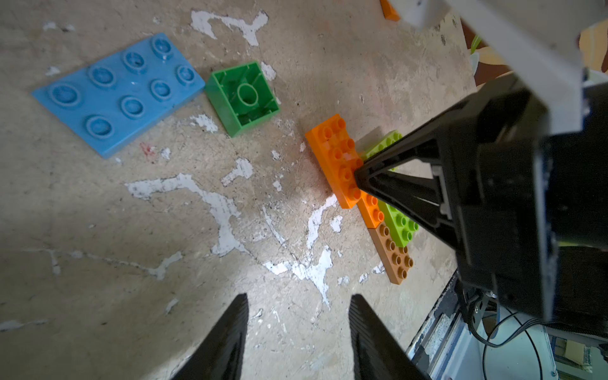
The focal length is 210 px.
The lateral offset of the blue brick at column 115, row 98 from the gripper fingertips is 8.9 centimetres left.
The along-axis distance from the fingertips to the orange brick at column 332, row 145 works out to 9.5 centimetres.
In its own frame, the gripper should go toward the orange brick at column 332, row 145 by 2.4 centimetres right and 4.1 centimetres up.
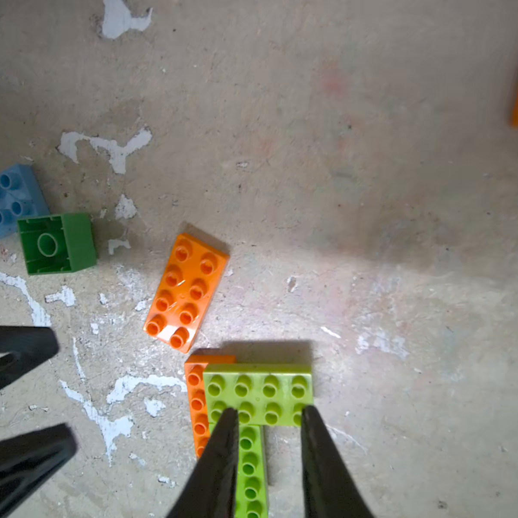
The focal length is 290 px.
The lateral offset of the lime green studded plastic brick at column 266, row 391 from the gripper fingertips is 0.1 centimetres left.
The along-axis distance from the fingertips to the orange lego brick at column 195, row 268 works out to 8.7 centimetres.
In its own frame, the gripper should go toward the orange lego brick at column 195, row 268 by 4.3 centimetres left and 0.7 centimetres up.
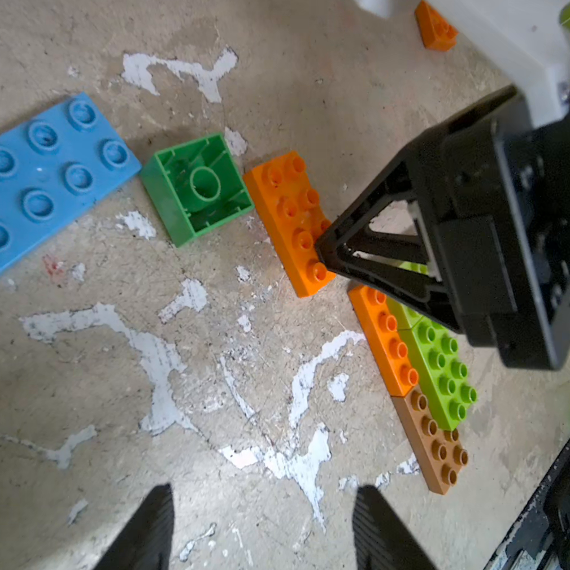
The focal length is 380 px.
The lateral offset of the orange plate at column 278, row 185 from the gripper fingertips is 0.5 centimetres right.
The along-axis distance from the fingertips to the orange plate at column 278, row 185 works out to 12.3 centimetres.
